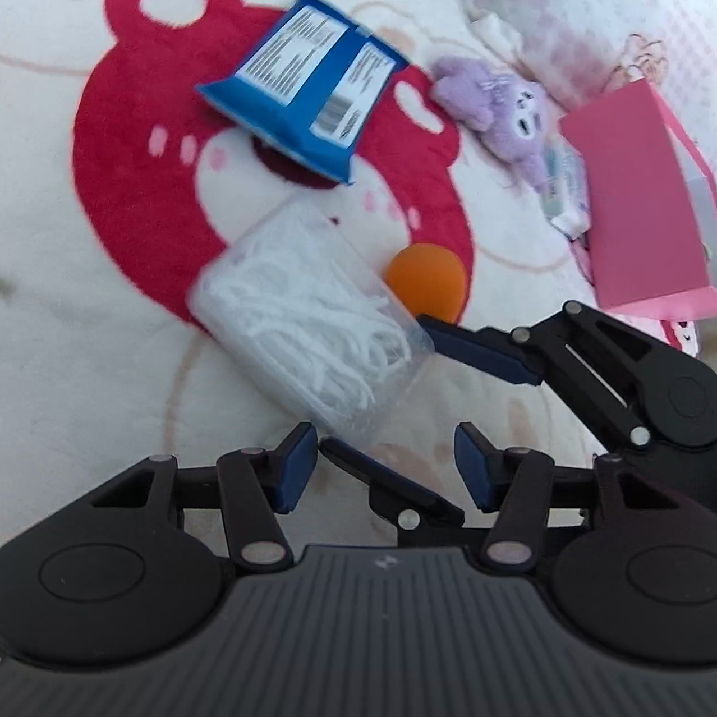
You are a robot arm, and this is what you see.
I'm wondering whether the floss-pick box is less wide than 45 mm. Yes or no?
No
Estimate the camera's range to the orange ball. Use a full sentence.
In this image, the depth of the orange ball is roughly 186 mm.
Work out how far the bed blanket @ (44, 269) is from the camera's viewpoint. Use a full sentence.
As far as I can tell, the bed blanket is 107 mm from the camera.
